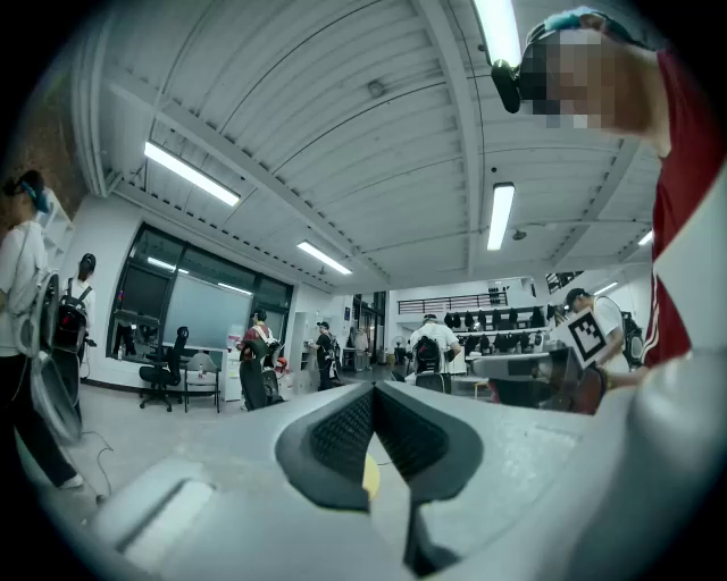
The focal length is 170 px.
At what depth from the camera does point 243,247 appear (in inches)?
111.68

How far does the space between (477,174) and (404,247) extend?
1.755 m

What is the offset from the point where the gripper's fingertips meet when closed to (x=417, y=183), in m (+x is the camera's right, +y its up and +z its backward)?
(0.535, 1.265, -1.512)

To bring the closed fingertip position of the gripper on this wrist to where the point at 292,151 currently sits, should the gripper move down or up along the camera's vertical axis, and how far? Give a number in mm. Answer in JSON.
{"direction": "up", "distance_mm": 1445}

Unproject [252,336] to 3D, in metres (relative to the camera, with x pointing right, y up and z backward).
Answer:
(-1.480, -0.541, -1.944)

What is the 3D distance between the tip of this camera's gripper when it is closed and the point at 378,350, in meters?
5.829

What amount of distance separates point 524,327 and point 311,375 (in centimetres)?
431.4

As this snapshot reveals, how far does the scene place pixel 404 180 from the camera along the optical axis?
161.1 centimetres

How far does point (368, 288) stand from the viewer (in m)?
4.380

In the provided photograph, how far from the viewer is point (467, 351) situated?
2.518 metres

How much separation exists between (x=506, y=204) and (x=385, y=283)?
299.8 centimetres

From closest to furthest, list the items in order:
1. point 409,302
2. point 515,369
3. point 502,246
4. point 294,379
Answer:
point 515,369 < point 502,246 < point 294,379 < point 409,302

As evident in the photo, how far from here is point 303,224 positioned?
7.845ft

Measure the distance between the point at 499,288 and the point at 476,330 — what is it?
163.36 inches

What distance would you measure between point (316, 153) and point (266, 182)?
0.616m

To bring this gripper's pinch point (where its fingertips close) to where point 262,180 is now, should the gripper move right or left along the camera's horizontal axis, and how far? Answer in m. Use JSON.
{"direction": "left", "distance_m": 1.099}

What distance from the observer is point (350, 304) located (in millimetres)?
5059

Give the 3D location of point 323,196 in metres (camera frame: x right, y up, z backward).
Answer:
(-0.537, 1.199, -1.888)

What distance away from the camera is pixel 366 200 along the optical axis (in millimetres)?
1931

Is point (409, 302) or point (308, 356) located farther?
point (409, 302)

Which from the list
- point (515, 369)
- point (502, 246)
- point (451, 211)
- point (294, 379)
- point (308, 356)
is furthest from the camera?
point (308, 356)

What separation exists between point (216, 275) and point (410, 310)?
205.31 inches

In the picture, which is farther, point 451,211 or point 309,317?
point 309,317

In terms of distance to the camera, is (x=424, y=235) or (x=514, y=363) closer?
(x=514, y=363)

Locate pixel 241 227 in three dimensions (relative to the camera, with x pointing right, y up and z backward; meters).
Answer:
(-2.135, 1.147, -2.414)

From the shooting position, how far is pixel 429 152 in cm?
126.2

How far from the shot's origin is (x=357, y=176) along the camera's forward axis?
63.14 inches
